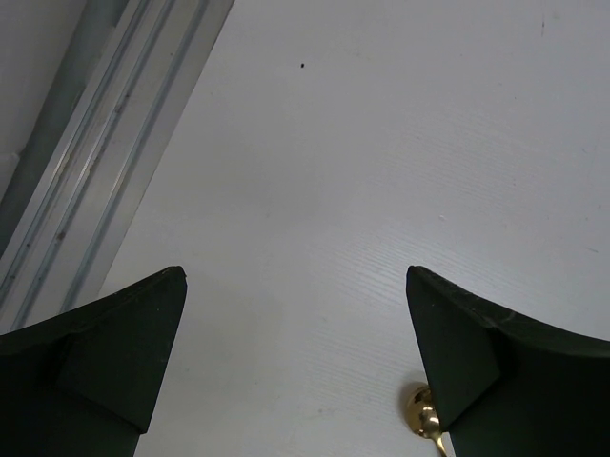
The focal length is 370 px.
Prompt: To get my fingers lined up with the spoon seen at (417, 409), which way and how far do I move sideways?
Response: right: 9.3 centimeters

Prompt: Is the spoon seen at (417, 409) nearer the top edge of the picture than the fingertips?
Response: no

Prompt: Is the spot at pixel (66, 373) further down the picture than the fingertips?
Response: yes

